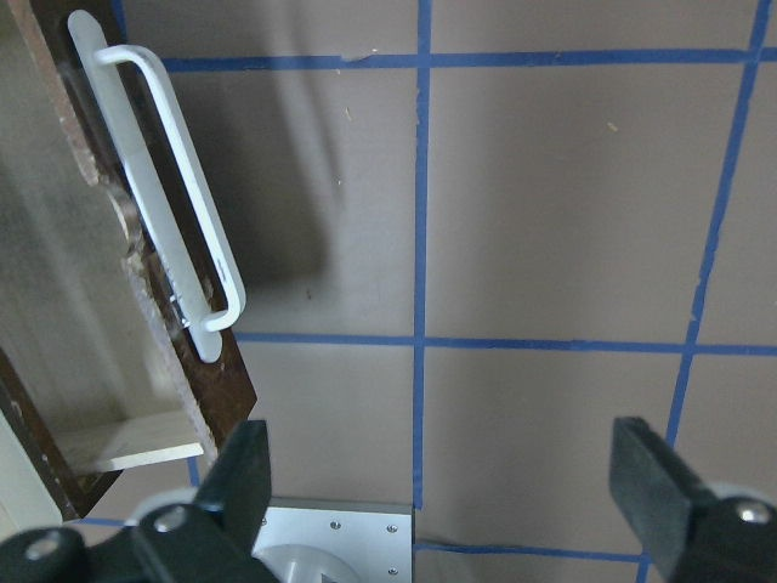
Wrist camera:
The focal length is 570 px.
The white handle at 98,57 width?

~1.5 inches

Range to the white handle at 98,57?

~11.6 inches

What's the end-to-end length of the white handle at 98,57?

~6.5 inches

